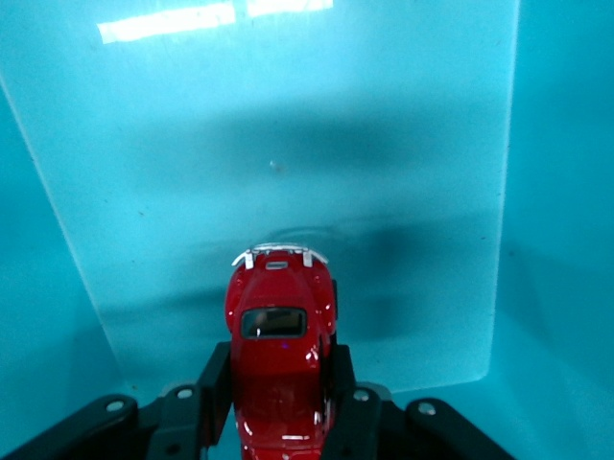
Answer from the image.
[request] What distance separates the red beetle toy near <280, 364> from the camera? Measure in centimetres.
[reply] 13.1
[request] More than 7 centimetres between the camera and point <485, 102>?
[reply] yes
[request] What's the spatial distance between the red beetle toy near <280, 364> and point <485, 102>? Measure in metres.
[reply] 0.146
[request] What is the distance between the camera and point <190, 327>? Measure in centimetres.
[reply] 20.8
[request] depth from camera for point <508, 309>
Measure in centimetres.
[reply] 19.8
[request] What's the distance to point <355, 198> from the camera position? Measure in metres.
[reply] 0.185
